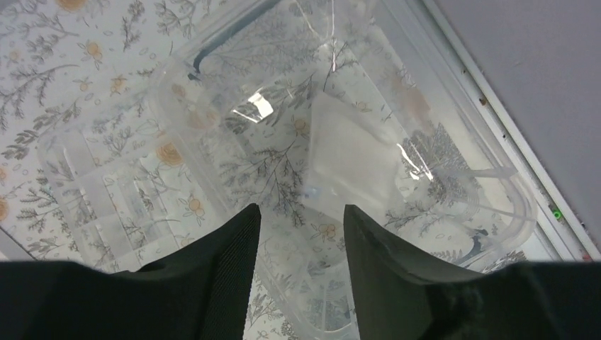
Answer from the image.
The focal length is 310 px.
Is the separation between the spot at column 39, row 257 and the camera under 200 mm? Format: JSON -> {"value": false}
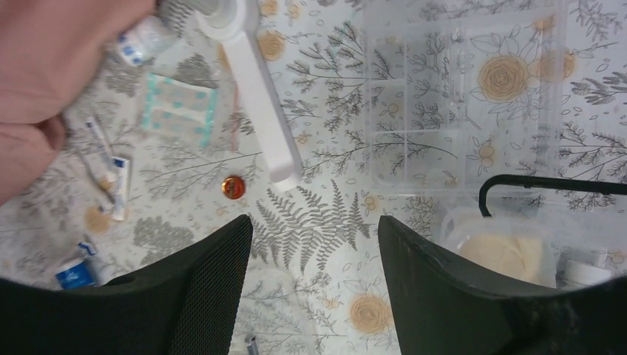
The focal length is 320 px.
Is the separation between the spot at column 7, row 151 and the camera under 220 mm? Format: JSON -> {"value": false}
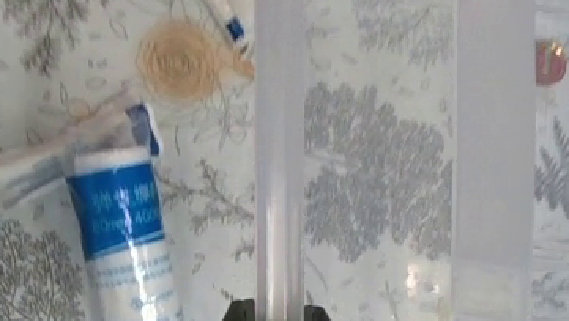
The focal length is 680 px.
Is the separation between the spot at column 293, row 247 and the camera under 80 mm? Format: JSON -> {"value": false}
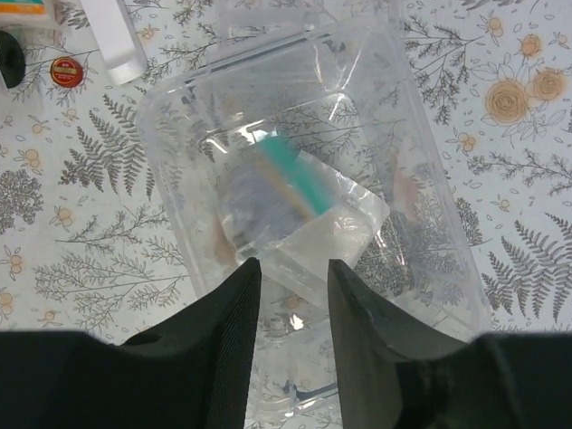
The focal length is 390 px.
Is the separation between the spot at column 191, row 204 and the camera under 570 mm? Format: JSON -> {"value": true}
